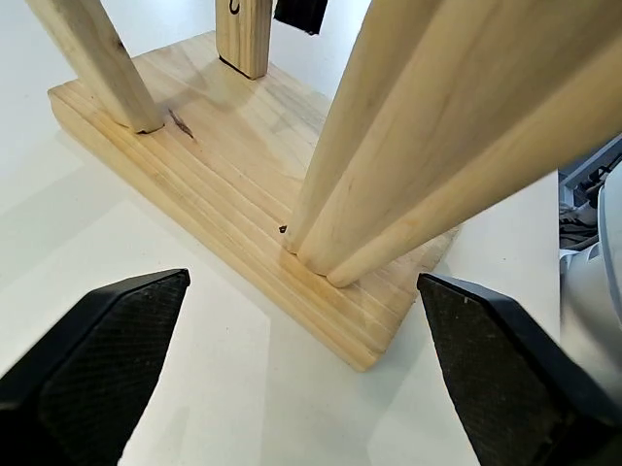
[INFO] distance from camera to the point at (x=515, y=324): 2.5 inches
[INFO] the point at (x=533, y=330) z-depth: 2.4 inches
[INFO] measured distance the point at (x=533, y=330) to the point at (x=32, y=148): 10.8 inches
[INFO] measured depth of the point at (x=32, y=148): 7.5 inches
[INFO] d(the point at (x=241, y=310), the point at (x=392, y=86)): 5.4 inches
[INFO] more distant: the point at (x=392, y=86) or the point at (x=145, y=108): the point at (x=145, y=108)
[INFO] estimated depth of the point at (x=25, y=268): 6.1 inches
[INFO] depth to the point at (x=241, y=310): 6.7 inches
